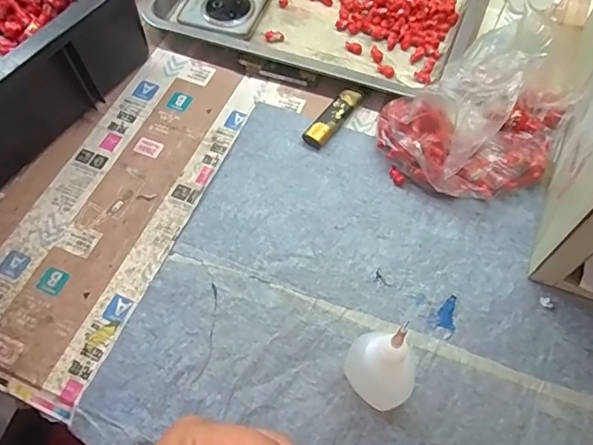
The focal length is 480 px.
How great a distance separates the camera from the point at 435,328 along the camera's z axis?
1.106ft

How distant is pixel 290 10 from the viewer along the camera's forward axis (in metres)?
0.500

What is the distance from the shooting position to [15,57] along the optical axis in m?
0.352

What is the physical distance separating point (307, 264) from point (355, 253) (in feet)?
0.124

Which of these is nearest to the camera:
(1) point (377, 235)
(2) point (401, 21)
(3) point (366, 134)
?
(1) point (377, 235)

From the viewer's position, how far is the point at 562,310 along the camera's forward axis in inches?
13.32

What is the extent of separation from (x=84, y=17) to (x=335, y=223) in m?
0.246

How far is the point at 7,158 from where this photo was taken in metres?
0.396

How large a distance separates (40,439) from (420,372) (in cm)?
40.0

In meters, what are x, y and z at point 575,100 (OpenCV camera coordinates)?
(0.223, -0.097, 0.383)

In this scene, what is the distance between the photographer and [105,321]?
353 mm

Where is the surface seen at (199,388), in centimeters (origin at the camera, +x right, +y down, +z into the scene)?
(-6.5, 11.3, 32.6)

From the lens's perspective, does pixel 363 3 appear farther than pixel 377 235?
Yes

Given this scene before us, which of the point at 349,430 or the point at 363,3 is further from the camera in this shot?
the point at 363,3

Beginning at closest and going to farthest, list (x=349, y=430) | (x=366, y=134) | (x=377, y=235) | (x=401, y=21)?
(x=349, y=430)
(x=377, y=235)
(x=366, y=134)
(x=401, y=21)

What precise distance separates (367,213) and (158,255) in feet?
0.547

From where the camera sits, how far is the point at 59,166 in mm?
420

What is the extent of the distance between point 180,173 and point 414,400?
0.257 metres

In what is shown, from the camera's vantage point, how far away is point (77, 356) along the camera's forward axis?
342 mm

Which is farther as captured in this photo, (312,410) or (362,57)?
(362,57)

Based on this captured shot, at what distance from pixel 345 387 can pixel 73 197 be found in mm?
268

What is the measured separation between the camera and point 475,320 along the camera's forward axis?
0.338 m

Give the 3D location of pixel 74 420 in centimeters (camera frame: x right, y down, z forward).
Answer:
(-14.8, 13.2, 32.3)
